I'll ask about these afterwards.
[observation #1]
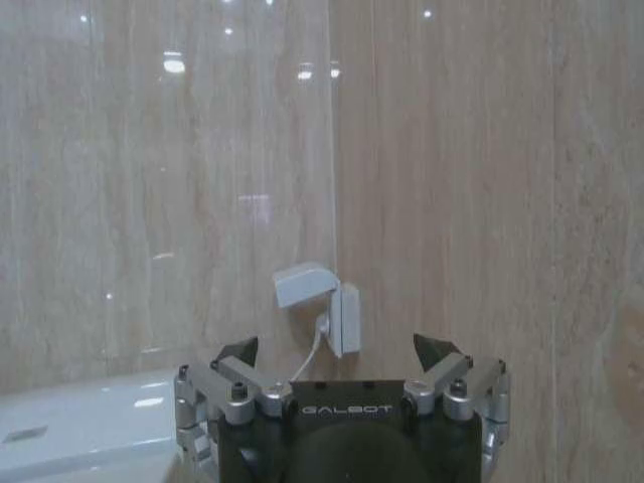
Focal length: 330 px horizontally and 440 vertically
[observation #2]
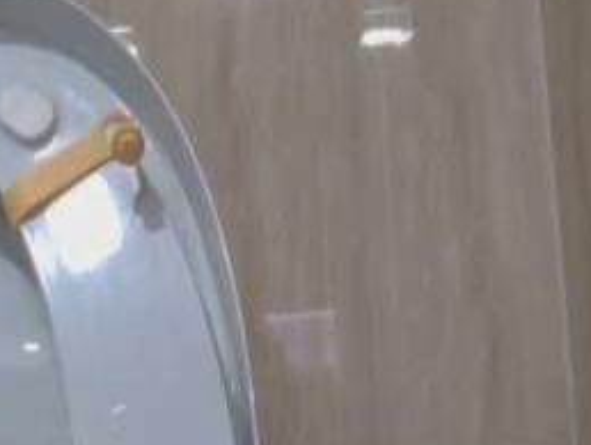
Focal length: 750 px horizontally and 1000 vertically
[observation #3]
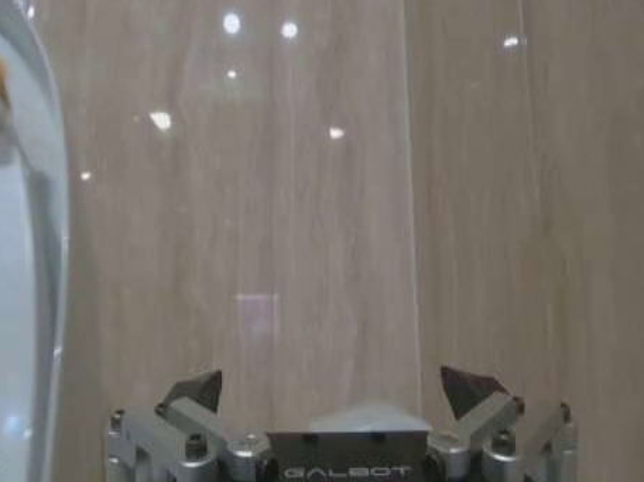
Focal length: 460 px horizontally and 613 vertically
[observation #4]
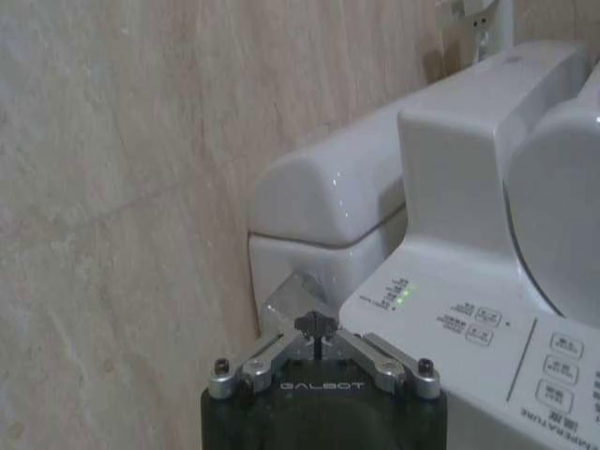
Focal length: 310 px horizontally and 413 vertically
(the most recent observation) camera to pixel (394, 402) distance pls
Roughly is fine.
107 millimetres
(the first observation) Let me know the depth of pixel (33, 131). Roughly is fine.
534 millimetres
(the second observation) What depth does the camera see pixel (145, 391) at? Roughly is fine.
346 millimetres
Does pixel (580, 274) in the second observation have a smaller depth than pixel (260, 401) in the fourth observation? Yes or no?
No
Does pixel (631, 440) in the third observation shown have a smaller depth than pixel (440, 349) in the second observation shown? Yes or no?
Yes
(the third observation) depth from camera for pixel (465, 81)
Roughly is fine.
421 millimetres
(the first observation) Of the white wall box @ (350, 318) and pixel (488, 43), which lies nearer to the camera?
Pixel (488, 43)
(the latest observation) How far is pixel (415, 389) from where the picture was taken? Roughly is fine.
112 millimetres
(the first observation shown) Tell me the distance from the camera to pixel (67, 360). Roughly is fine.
534 millimetres
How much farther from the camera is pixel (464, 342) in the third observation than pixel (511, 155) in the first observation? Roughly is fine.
201 millimetres
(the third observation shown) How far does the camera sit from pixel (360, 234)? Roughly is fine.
474 millimetres
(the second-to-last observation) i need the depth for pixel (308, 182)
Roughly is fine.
479 millimetres
